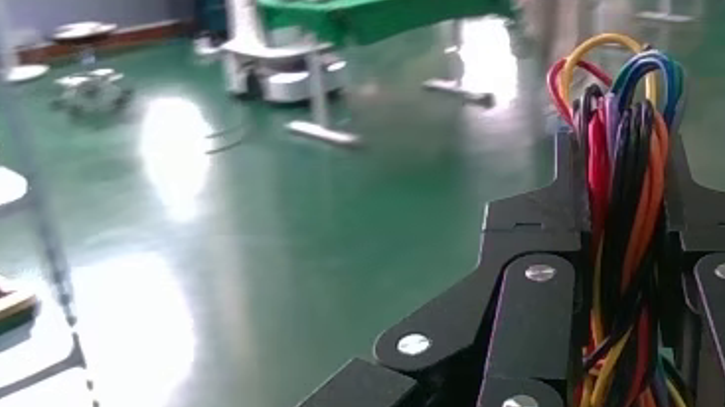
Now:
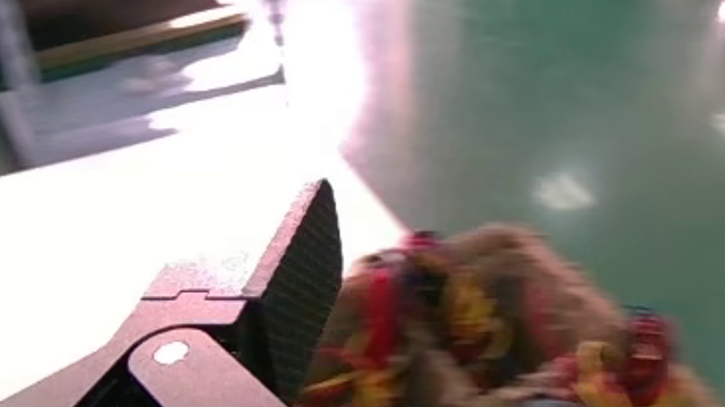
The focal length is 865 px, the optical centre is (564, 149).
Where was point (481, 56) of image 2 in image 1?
[304, 282]
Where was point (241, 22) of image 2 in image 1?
[30, 307]
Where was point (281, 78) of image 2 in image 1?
[79, 359]
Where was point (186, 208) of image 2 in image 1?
out of view
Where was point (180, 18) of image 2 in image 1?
out of view
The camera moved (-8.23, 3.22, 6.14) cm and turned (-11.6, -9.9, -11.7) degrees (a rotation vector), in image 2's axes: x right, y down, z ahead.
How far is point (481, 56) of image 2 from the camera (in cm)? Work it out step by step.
Match in image 1: (304, 282)
Lens distortion: small
Without the rotation = (304, 282) rotated by (11.6, 9.9, 11.7) degrees = (458, 67)
Shift in x = 458 - 481 = -23 px
Pixels from centre = 458 - 564 = -106 px
Depth = (focal length × move right - pixels from centre × move ahead) / shift = (865 × (-8.23) - (-106) × 6.14) / (-23) = (-7118.95 - (-650.84)) / (-23) = -6468.11 / (-23) = 281.2 cm
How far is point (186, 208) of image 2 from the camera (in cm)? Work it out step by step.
Match in image 1: out of view, so can't triangulate
Depth by eye ≈ 94.1 cm
